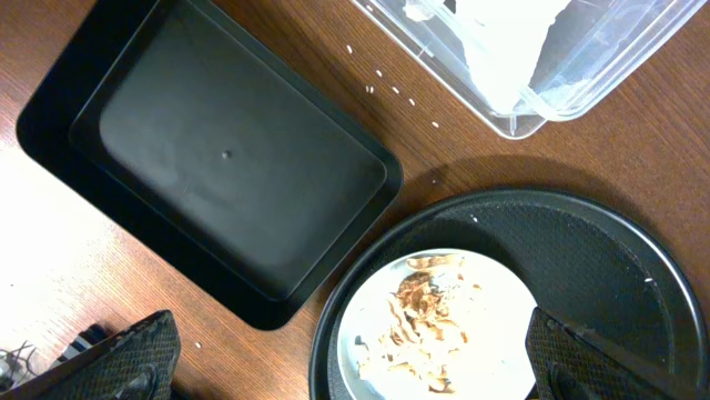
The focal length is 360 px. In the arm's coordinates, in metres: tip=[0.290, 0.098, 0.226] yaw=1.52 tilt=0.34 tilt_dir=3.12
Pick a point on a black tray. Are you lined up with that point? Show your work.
Black tray: pixel (173, 121)
Spot straight below the gripper: (356, 208)
Error right in the picture ≈ -0.166 m
Error up in the picture ≈ 0.077 m
Picture right, in the arm's axes = (cos(yaw), sin(yaw)) = (cos(1.52), sin(1.52)) = (0.051, 0.999)
Picture up, in the arm's axes = (-sin(yaw), cos(yaw)) = (-0.999, 0.051)
Move = error right × picture right + error up × picture up = -0.166 × (0.051, 0.999) + 0.077 × (-0.999, 0.051) = (-0.085, -0.162) m
New position = tip + move = (0.290, 0.098) + (-0.085, -0.162) = (0.205, -0.064) m
Distance to move = √((-0.085)² + (-0.162)²) = 0.183 m
Lined up (within 0.02 m)? 0.183 ≥ 0.02, so no
